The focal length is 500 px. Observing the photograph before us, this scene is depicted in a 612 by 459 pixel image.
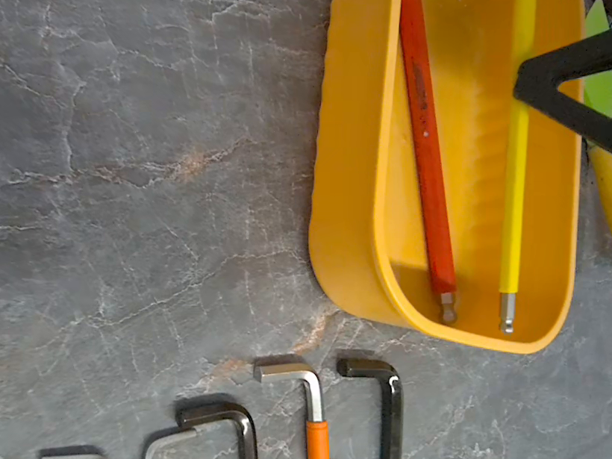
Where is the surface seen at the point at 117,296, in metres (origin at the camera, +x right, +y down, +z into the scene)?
(-0.087, 0.029, 0.219)

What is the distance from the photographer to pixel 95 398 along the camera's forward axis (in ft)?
0.673

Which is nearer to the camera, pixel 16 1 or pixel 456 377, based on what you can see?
pixel 16 1

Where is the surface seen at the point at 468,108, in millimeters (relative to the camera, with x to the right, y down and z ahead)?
(106, -75, 394)

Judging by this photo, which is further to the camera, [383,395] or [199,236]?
[383,395]

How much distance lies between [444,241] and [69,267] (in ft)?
0.760

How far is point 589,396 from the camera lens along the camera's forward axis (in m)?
0.467

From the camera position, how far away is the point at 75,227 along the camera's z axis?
212 millimetres

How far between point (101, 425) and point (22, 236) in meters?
0.085

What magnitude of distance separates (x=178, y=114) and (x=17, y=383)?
0.467ft

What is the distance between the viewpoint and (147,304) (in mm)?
228

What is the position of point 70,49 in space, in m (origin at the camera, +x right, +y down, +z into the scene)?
(-0.107, -0.076, 0.223)

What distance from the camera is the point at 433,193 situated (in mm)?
344

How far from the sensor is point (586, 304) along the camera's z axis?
47.9 cm

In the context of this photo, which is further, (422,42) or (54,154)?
(422,42)

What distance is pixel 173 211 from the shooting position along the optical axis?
0.244 meters

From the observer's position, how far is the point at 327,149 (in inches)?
11.32

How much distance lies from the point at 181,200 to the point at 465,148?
22.0 cm

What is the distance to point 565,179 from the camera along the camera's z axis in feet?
1.126

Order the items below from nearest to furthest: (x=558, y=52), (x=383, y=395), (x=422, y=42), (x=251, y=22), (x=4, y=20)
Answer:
(x=4, y=20)
(x=558, y=52)
(x=251, y=22)
(x=383, y=395)
(x=422, y=42)

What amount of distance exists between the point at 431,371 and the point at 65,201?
0.827 feet

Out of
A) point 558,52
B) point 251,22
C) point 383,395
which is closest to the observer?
point 558,52

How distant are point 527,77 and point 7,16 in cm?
23.1
